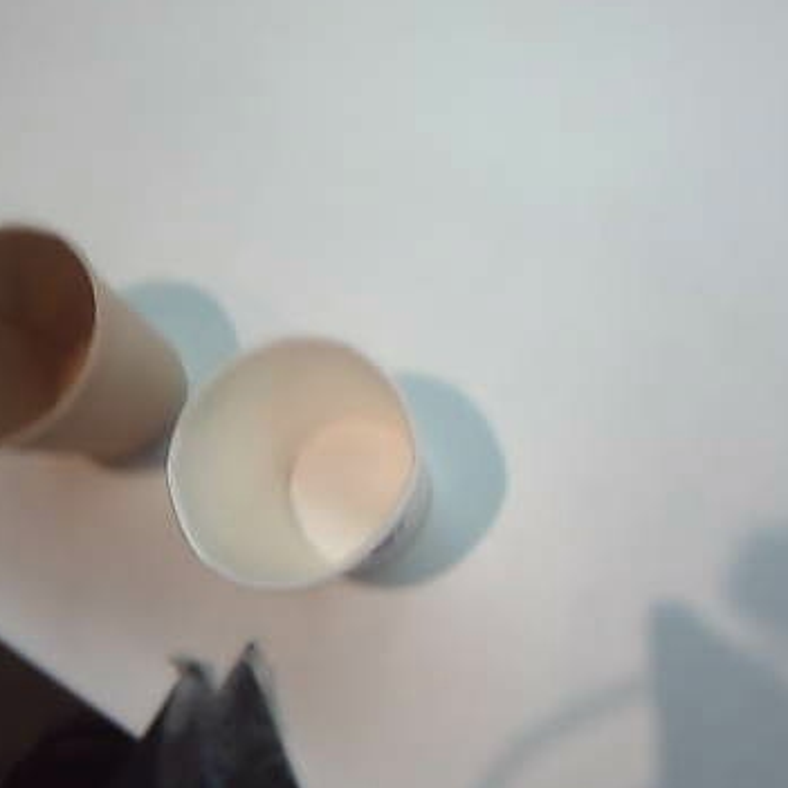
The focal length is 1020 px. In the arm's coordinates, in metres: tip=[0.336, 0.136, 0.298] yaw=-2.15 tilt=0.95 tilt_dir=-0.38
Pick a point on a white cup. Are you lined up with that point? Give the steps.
White cup: at (299, 488)
Going straight down, the gripper lands at: (511, 676)
Error right in the picture ~ -0.074 m
Error up in the picture ~ 0.063 m
Picture right, in the arm's axes = (cos(yaw), sin(yaw)) = (cos(-2.15), sin(-2.15)) = (-0.547, -0.837)
Picture up, in the arm's axes = (-sin(yaw), cos(yaw)) = (0.837, -0.547)
Move = error right * picture right + error up * picture up = -0.074 * (-0.547, -0.837) + 0.063 * (0.837, -0.547) = (0.093, 0.027) m
New position = tip + move = (0.336, 0.136) + (0.093, 0.027) = (0.429, 0.163) m
Length of the move = sqrt(0.093**2 + 0.027**2) = 0.097 m
Lined up (within 0.02 m)? 0.097 >= 0.02, so no
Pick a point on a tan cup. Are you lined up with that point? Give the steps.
Tan cup: at (21, 349)
Going straight down, the gripper lands at: (511, 676)
Error right in the picture ~ -0.173 m
Error up in the picture ~ 0.111 m
Picture right, in the arm's axes = (cos(yaw), sin(yaw)) = (cos(-2.15), sin(-2.15)) = (-0.547, -0.837)
Picture up, in the arm's axes = (-sin(yaw), cos(yaw)) = (0.837, -0.547)
Move = error right * picture right + error up * picture up = -0.173 * (-0.547, -0.837) + 0.111 * (0.837, -0.547) = (0.188, 0.084) m
New position = tip + move = (0.336, 0.136) + (0.188, 0.084) = (0.524, 0.220) m
Length of the move = sqrt(0.188**2 + 0.084**2) = 0.206 m
Lined up (within 0.02 m)? 0.206 >= 0.02, so no
